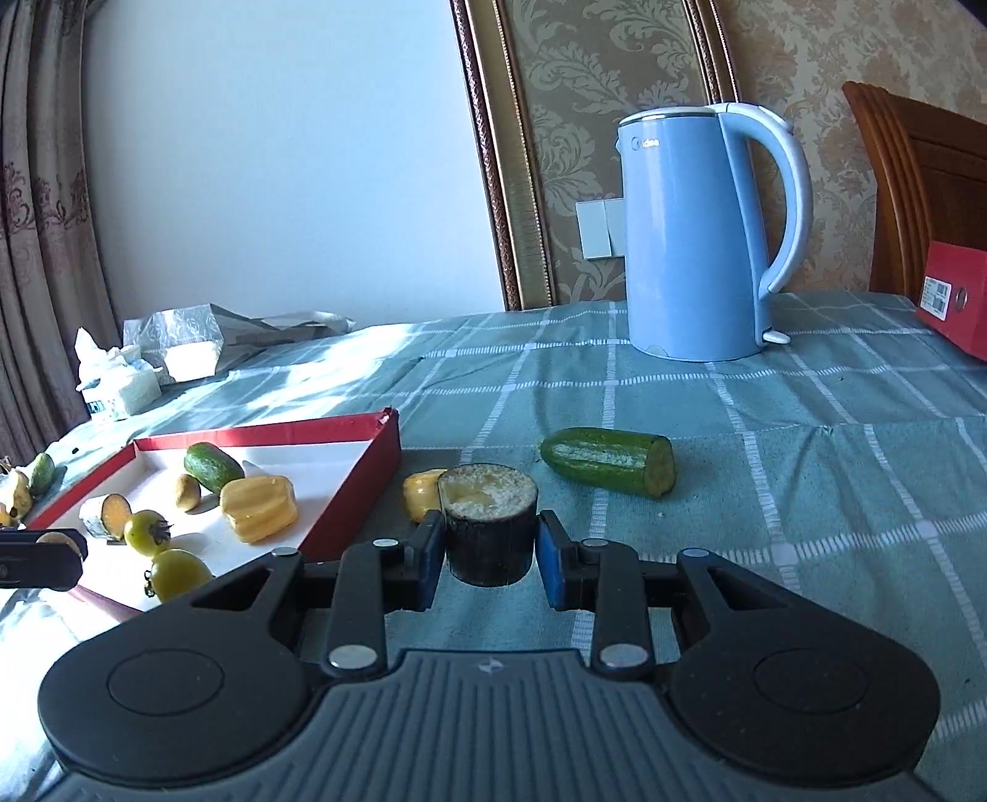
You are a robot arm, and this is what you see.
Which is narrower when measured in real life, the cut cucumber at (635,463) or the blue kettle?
the cut cucumber
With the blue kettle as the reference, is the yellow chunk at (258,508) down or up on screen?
down
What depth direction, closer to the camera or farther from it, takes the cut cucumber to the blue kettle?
farther
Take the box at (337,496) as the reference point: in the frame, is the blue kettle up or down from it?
up
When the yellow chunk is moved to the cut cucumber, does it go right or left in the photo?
right
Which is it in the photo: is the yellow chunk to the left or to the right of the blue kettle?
left
